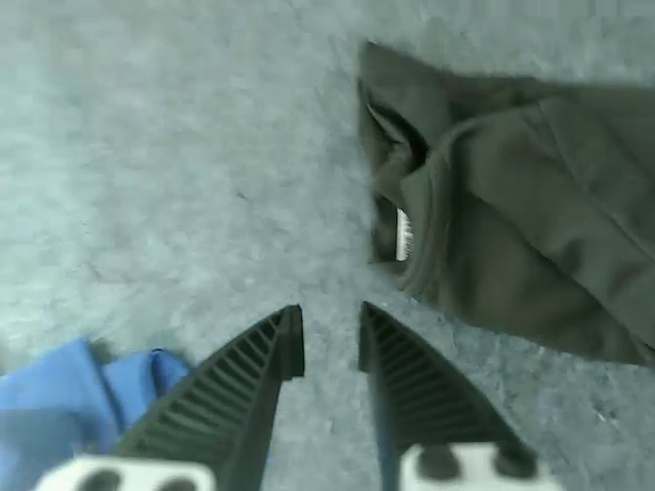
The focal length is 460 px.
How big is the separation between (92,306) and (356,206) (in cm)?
16.3

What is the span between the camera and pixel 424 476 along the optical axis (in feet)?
0.239

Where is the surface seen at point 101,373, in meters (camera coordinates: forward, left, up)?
(0.257, 0.124, -0.070)

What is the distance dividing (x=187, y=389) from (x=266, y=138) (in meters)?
0.190

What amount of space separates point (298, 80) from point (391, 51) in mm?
54

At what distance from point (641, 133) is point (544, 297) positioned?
0.097m

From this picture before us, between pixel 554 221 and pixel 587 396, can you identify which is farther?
pixel 587 396

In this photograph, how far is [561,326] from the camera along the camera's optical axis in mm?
234

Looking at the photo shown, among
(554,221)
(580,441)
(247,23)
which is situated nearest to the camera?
(554,221)

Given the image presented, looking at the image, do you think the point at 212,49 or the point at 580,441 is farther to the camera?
the point at 212,49

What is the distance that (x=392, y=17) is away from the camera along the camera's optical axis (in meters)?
0.261

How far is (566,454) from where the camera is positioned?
0.240 metres

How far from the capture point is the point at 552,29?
252mm

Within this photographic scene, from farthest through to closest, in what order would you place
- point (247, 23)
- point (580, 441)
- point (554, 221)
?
point (247, 23) → point (580, 441) → point (554, 221)

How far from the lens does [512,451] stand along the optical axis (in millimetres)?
78

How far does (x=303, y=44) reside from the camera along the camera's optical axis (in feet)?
0.871

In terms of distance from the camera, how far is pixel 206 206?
0.265 metres

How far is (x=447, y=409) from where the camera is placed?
0.090m

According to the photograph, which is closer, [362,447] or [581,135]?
[581,135]

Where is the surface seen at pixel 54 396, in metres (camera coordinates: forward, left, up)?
(0.252, 0.147, -0.081)

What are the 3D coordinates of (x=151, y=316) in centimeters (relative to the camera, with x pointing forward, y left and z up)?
(26.4, 9.9, -4.0)

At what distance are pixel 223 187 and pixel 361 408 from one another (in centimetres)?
14.5

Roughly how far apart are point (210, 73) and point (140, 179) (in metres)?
0.074
